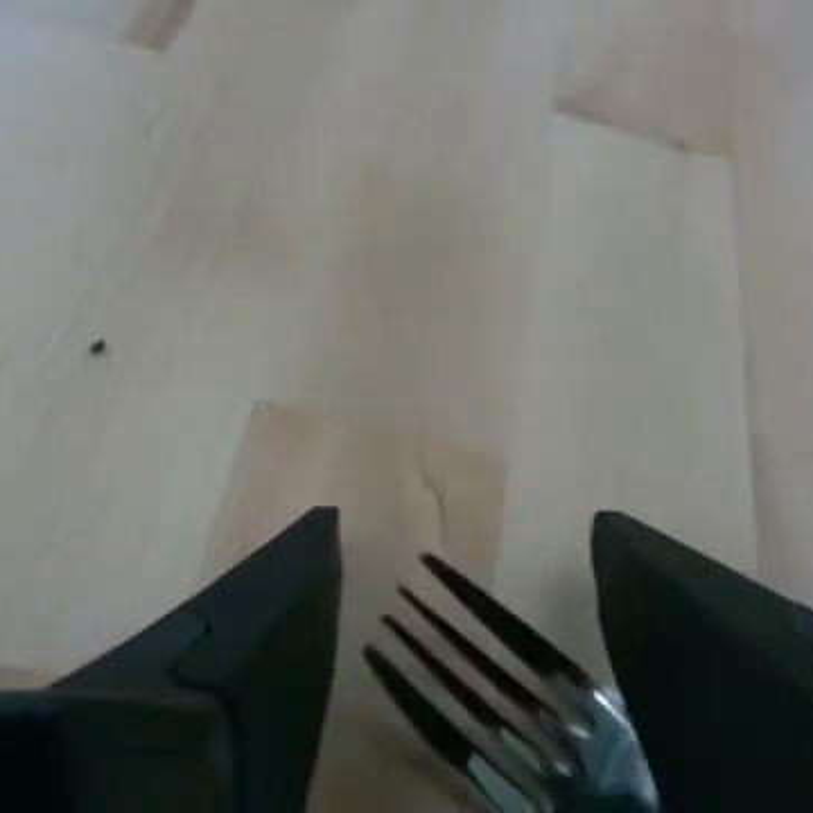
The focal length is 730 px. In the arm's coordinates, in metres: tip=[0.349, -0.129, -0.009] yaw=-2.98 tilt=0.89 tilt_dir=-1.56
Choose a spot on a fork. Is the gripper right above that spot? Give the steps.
Fork: at (572, 768)
Where the gripper would land: (467, 542)
Gap right in the picture ≈ 0.013 m
Gap up in the picture ≈ -0.031 m
Picture right, in the arm's axes = (cos(yaw), sin(yaw)) = (cos(-2.98), sin(-2.98)) = (-0.987, -0.161)
Picture up, in the arm's axes = (-sin(yaw), cos(yaw)) = (0.161, -0.987)
Move = gap right × picture right + gap up × picture up = 0.013 × (-0.987, -0.161) + (-0.031) × (0.161, -0.987) = (-0.018, 0.029) m
Target = tip + move = (0.349, -0.129) + (-0.018, 0.029) = (0.331, -0.100) m
Distance to move = √((-0.018)² + 0.029²) = 0.034 m
Lined up (within 0.02 m)? 0.034 ≥ 0.02, so no
